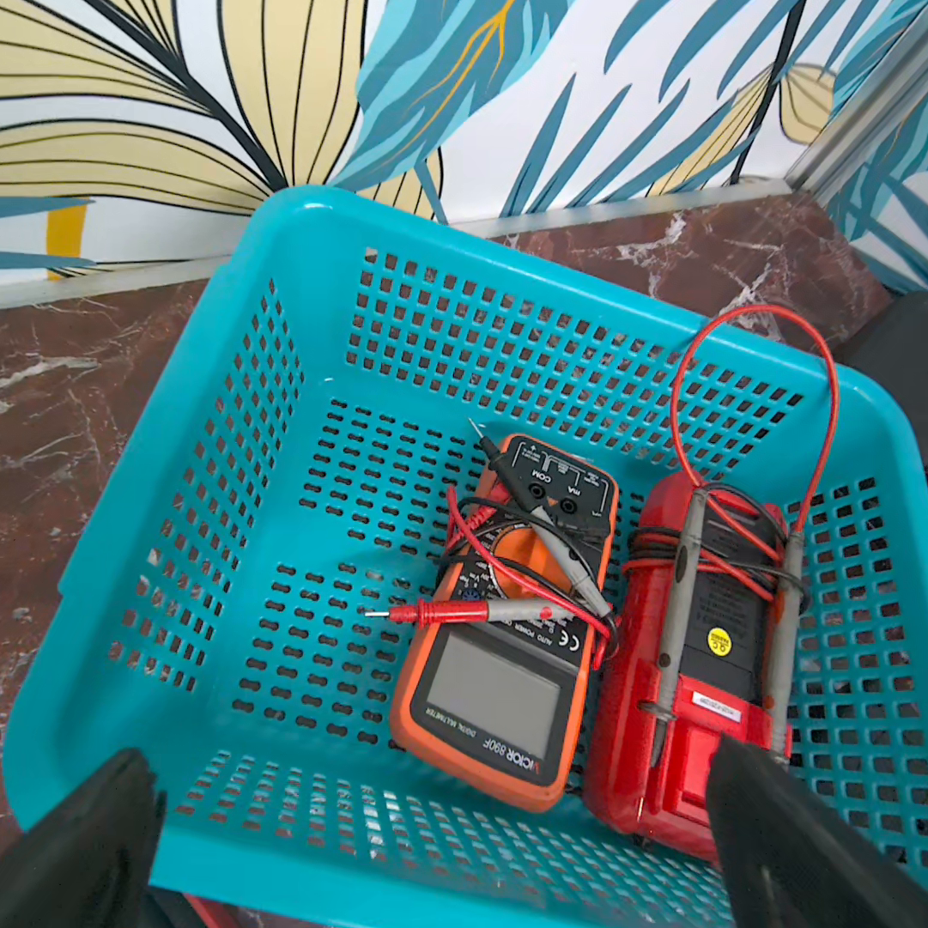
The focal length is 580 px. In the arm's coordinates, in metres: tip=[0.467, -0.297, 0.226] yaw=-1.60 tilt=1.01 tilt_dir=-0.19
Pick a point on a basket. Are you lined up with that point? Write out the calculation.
Basket: at (325, 214)
Spot straight below the gripper: (330, 783)
Gap right in the picture ≈ -0.031 m
Gap up in the picture ≈ 0.224 m
Picture right, in the arm's axes = (cos(yaw), sin(yaw)) = (cos(-1.60), sin(-1.60)) = (-0.029, -1.000)
Picture up, in the arm's axes = (-sin(yaw), cos(yaw)) = (1.000, -0.029)
Move = gap right · picture right + gap up · picture up = -0.031 · (-0.029, -1.000) + 0.224 · (1.000, -0.029) = (0.225, 0.025) m
Target = tip + move = (0.467, -0.297) + (0.225, 0.025) = (0.692, -0.272) m
Distance to move = √(0.225² + 0.025²) = 0.226 m
Lined up (within 0.02 m)? 0.226 ≥ 0.02, so no
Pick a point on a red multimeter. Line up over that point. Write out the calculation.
Red multimeter: at (664, 760)
Spot straight below the gripper: (330, 783)
Gap right in the picture ≈ 0.143 m
Gap up in the picture ≈ 0.008 m
Picture right, in the arm's axes = (cos(yaw), sin(yaw)) = (cos(-1.60), sin(-1.60)) = (-0.029, -1.000)
Picture up, in the arm's axes = (-sin(yaw), cos(yaw)) = (1.000, -0.029)
Move = gap right · picture right + gap up · picture up = 0.143 · (-0.029, -1.000) + 0.008 · (1.000, -0.029) = (0.004, -0.143) m
Target = tip + move = (0.467, -0.297) + (0.004, -0.143) = (0.471, -0.440) m
Distance to move = √(0.004² + (-0.143)²) = 0.143 m
Lined up already (within 0.02 m)? 0.143 ≥ 0.02, so no
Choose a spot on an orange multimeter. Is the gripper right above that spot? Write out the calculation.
Orange multimeter: at (494, 698)
Spot straight below the gripper: (330, 783)
Gap right in the picture ≈ 0.067 m
Gap up in the picture ≈ 0.031 m
Picture right, in the arm's axes = (cos(yaw), sin(yaw)) = (cos(-1.60), sin(-1.60)) = (-0.029, -1.000)
Picture up, in the arm's axes = (-sin(yaw), cos(yaw)) = (1.000, -0.029)
Move = gap right · picture right + gap up · picture up = 0.067 · (-0.029, -1.000) + 0.031 · (1.000, -0.029) = (0.029, -0.068) m
Target = tip + move = (0.467, -0.297) + (0.029, -0.068) = (0.496, -0.365) m
Distance to move = √(0.029² + (-0.068)²) = 0.074 m
Lined up (within 0.02 m)? 0.074 ≥ 0.02, so no
